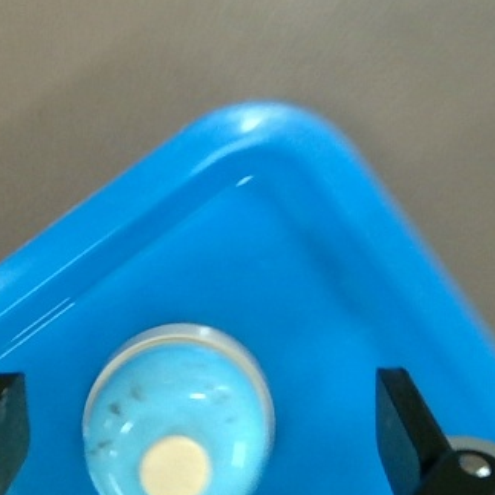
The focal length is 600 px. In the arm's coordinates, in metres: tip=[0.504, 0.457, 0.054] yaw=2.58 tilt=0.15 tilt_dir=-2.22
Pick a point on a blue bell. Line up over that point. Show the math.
Blue bell: pixel (180, 423)
Going straight down, the gripper lands at: (205, 350)
Offset right in the picture ≈ -0.008 m
Offset up in the picture ≈ -0.019 m
Picture right, in the arm's axes = (cos(yaw), sin(yaw)) = (cos(2.58), sin(2.58)) = (-0.846, 0.533)
Picture up, in the arm's axes = (-sin(yaw), cos(yaw)) = (-0.533, -0.846)
Move = offset right × picture right + offset up × picture up = -0.008 × (-0.846, 0.533) + (-0.019) × (-0.533, -0.846) = (0.017, 0.012) m
Target = tip + move = (0.504, 0.457) + (0.017, 0.012) = (0.521, 0.469) m
Distance to move = √(0.017² + 0.012²) = 0.021 m
Lined up before the move (within 0.02 m)? 0.021 ≥ 0.02, so no
